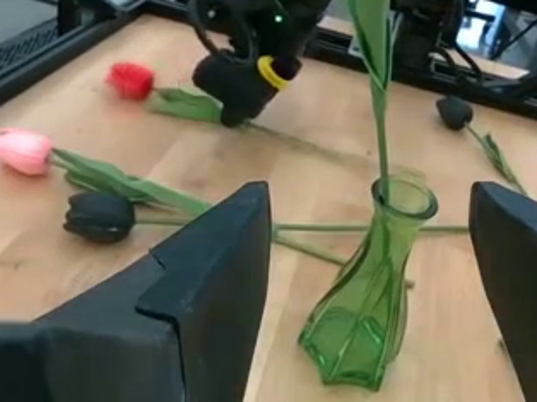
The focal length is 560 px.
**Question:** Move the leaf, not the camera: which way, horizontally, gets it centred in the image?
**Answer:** right

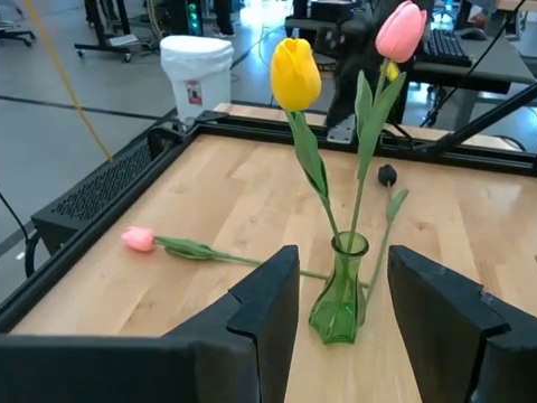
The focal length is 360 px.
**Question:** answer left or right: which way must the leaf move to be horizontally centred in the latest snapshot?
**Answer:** left

